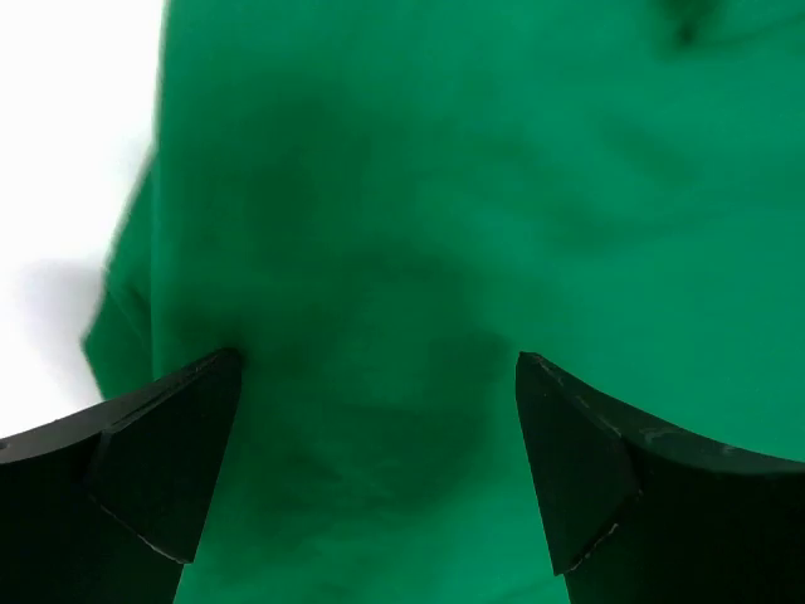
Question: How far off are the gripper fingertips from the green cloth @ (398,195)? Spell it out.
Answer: Five centimetres.

